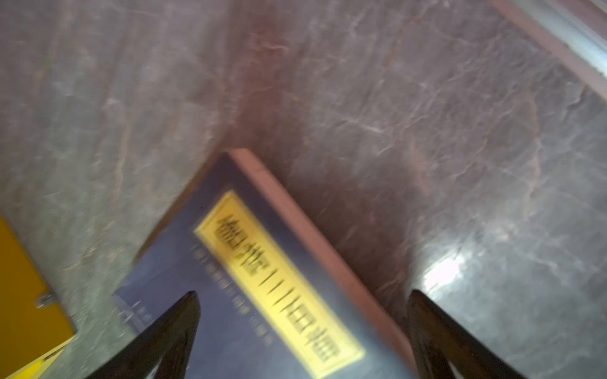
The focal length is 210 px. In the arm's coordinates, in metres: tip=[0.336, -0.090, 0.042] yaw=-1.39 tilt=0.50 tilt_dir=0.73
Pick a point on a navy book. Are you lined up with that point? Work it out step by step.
Navy book: at (294, 320)
Going straight down, the gripper lands at: (304, 291)
Error right in the picture ~ -0.006 m
Error up in the picture ~ -0.015 m
Picture right, in the arm's axes = (cos(yaw), sin(yaw)) = (cos(-1.39), sin(-1.39)) = (0.180, -0.984)
Picture up, in the arm's axes = (-sin(yaw), cos(yaw)) = (0.984, 0.180)
Move = error right * picture right + error up * picture up = -0.006 * (0.180, -0.984) + (-0.015) * (0.984, 0.180) = (-0.016, 0.003) m
New position = tip + move = (0.336, -0.090) + (-0.016, 0.003) = (0.320, -0.087) m
Length of the move = sqrt((-0.016)**2 + 0.003**2) = 0.016 m
Lined up (within 0.02 m)? 0.016 < 0.02, so yes
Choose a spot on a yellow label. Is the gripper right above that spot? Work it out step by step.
Yellow label: at (262, 270)
Going straight down, the gripper lands at: (304, 291)
Error right in the picture ~ -0.023 m
Error up in the picture ~ 0.008 m
Picture right, in the arm's axes = (cos(yaw), sin(yaw)) = (cos(-1.39), sin(-1.39)) = (0.180, -0.984)
Picture up, in the arm's axes = (-sin(yaw), cos(yaw)) = (0.984, 0.180)
Move = error right * picture right + error up * picture up = -0.023 * (0.180, -0.984) + 0.008 * (0.984, 0.180) = (0.004, 0.024) m
New position = tip + move = (0.336, -0.090) + (0.004, 0.024) = (0.340, -0.066) m
Length of the move = sqrt(0.004**2 + 0.024**2) = 0.024 m
Lined up (within 0.02 m)? 0.024 >= 0.02, so no
